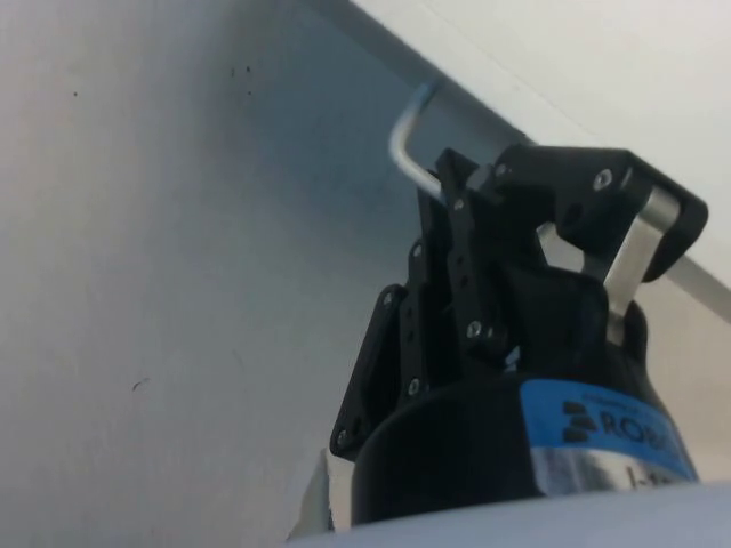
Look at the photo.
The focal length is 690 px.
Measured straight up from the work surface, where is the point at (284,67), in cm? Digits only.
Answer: 0.0
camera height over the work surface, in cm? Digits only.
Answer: 52.1
